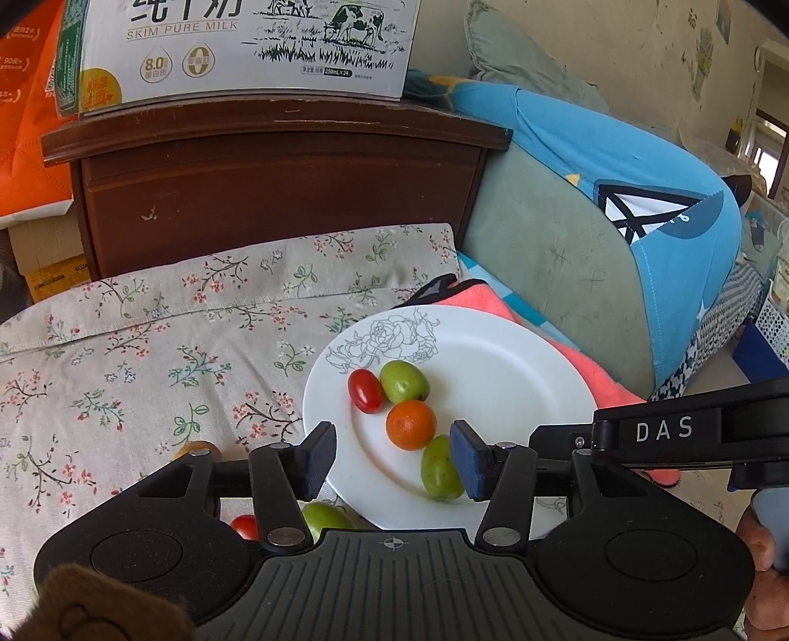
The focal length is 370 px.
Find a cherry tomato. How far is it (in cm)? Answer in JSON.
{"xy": [365, 391], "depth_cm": 22.9}
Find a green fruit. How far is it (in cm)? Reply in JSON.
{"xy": [327, 519], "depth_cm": 15.6}
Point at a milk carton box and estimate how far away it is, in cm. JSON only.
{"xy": [237, 50], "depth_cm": 23.6}
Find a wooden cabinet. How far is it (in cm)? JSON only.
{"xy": [276, 188], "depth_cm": 30.9}
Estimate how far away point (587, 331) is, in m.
0.362
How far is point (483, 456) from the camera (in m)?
0.109
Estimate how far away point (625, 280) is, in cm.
30.9
